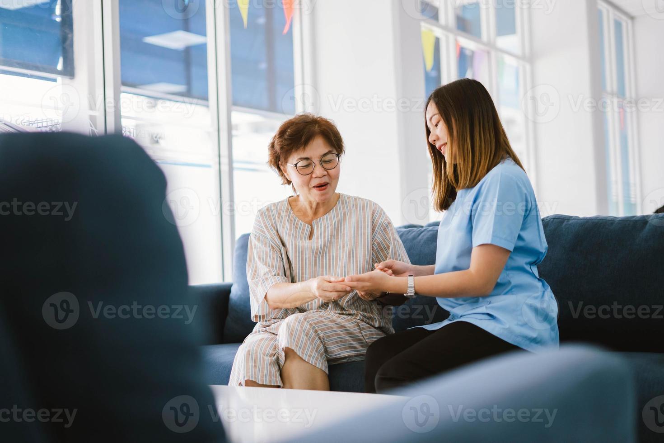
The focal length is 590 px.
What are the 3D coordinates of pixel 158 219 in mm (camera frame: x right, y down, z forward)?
(-121, -1, 415)

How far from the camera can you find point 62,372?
43cm

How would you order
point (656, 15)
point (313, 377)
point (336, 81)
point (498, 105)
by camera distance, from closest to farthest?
1. point (313, 377)
2. point (336, 81)
3. point (498, 105)
4. point (656, 15)

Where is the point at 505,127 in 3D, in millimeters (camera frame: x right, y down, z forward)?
(2068, -1122, 7059)

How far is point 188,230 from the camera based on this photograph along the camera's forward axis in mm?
442

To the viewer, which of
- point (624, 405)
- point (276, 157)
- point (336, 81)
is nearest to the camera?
point (624, 405)

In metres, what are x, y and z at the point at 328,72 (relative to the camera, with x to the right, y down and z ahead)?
(-0.03, -1.16, 4.61)

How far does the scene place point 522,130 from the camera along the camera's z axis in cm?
716

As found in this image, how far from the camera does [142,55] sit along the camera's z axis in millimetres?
3225

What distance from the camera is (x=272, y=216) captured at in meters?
2.15

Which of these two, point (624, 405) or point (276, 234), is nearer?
point (624, 405)

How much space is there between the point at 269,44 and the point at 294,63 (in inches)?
12.0

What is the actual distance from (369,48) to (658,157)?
6.74 meters

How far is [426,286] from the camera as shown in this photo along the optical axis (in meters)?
1.67

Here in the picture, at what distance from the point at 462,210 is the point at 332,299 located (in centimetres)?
47

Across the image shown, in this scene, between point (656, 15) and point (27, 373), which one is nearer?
point (27, 373)

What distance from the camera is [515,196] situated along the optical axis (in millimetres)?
1632

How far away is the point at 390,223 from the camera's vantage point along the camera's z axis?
2.13 metres

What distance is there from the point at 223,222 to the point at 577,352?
2.92 m

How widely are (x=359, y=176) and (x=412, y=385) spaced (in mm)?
3093

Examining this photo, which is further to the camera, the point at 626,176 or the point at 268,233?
the point at 626,176

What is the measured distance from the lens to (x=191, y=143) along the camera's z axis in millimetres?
3625

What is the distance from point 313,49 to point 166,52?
1.52 meters
